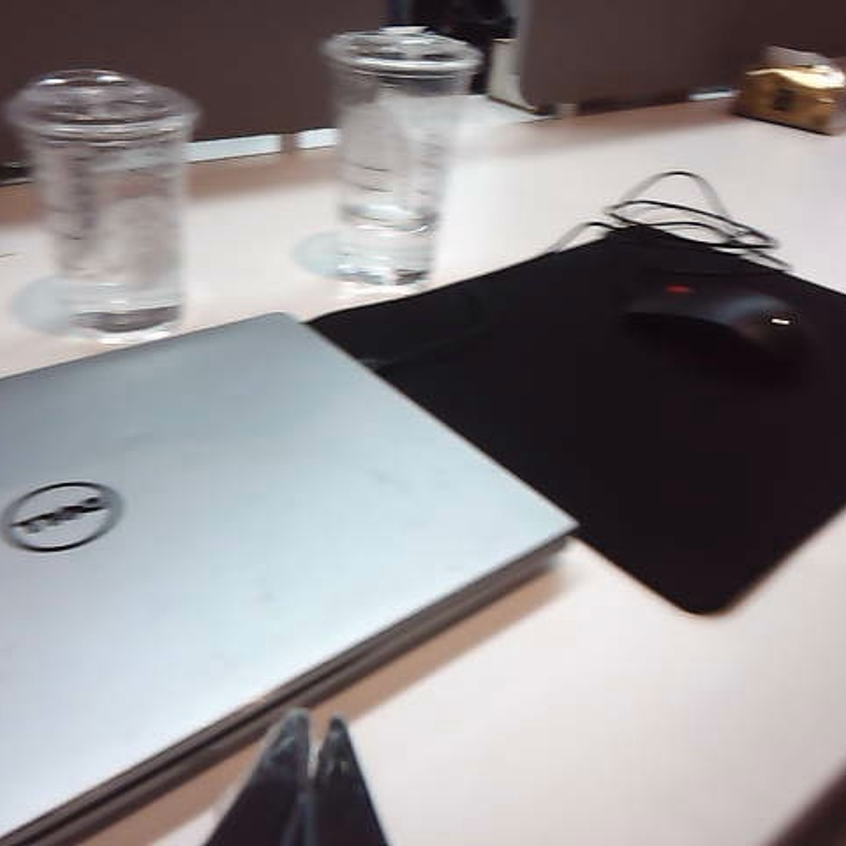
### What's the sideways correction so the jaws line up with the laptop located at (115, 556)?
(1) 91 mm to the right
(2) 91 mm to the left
(2)

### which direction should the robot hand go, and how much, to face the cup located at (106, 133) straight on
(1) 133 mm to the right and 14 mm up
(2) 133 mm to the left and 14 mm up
(2)

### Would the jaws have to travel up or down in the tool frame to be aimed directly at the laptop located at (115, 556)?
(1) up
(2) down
(2)

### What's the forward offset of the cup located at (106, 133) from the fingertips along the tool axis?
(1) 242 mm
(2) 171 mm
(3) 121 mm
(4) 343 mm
(4)

